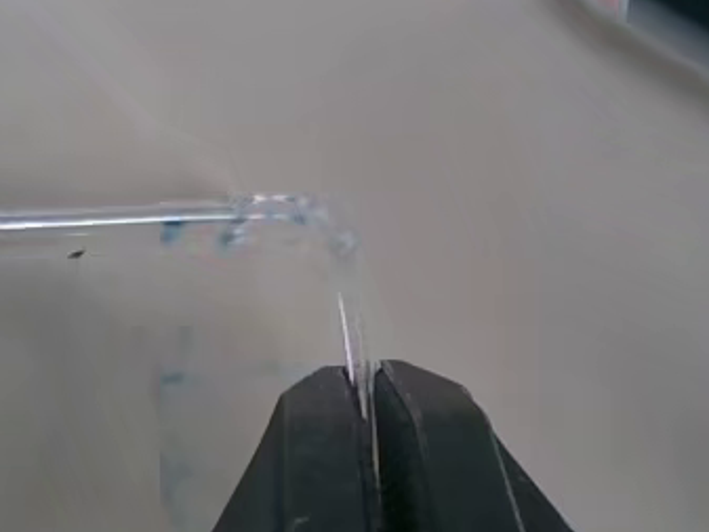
Out of the surface at <646, 49> and the surface at <293, 469>, which is closer in? surface at <293, 469>
How much larger is the depth of the surface at <699, 89> than that of the surface at <261, 503> (cm)? 12.7
Along the viewing direction, how far away is the surface at <80, 255> (cm)? 12.7
Distance from the surface at <293, 469> to the surface at <699, 89> (cm)? 15.9
i need the depth for the surface at <148, 516>
Answer in cm. 11.8
What's the distance to the surface at <41, 404> from the camera position (cm)? 11.8
